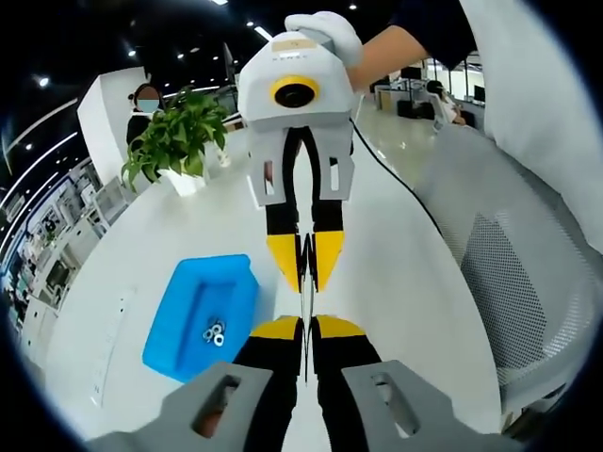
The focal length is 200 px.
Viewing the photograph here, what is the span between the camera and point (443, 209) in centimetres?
28.8

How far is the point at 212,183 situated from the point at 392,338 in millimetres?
651

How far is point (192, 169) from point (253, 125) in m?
0.461

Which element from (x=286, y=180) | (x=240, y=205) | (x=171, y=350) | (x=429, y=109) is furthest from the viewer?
(x=429, y=109)

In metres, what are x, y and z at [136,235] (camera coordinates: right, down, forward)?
(-0.532, 0.028, 0.459)

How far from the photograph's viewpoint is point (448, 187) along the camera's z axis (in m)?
0.277

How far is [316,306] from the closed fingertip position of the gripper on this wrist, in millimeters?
111

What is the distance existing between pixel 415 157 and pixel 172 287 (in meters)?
2.991

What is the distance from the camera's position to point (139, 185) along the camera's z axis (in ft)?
6.487

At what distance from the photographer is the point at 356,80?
0.160 meters

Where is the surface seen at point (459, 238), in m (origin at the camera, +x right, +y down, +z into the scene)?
(0.245, 0.019, 0.247)

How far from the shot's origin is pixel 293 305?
226 mm

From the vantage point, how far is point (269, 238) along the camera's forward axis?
0.139m

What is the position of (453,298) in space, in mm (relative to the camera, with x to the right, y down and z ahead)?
(179, 87, 179)

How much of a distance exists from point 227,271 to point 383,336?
8.23 inches

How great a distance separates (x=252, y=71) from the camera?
7.8 cm

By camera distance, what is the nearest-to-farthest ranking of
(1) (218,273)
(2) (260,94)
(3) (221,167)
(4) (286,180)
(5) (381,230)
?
(2) (260,94) → (4) (286,180) → (1) (218,273) → (5) (381,230) → (3) (221,167)

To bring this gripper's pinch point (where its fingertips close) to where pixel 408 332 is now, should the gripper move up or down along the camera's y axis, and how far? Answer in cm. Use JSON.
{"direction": "down", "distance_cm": 5.4}

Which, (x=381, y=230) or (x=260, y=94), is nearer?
(x=260, y=94)

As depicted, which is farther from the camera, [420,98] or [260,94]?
[420,98]

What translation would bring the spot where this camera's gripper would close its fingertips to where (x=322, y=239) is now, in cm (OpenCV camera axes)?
(0.8, -5.0, 2.0)

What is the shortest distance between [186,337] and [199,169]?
17.56 inches

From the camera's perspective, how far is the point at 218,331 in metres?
0.202

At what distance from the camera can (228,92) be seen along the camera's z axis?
4189 mm

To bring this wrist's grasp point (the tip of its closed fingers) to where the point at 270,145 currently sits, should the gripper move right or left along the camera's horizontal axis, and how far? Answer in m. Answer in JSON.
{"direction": "left", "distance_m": 0.029}

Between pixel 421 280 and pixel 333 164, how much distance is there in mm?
184

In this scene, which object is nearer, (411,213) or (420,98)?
(411,213)
